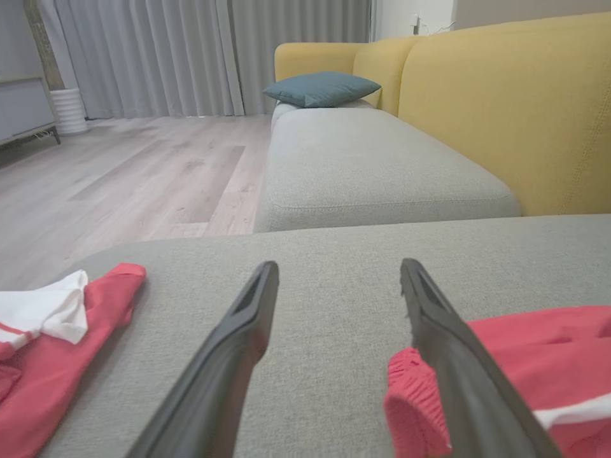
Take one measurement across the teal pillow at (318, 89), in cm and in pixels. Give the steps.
Real size ≈ 66.2 cm
Opposite edges: (263, 91), (380, 87)
Size in pixels = √((380 - 263)² + (91 - 87)²) = 117 px
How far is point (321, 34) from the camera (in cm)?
322.3
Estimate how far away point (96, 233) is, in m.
1.173
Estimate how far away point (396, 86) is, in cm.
155.2
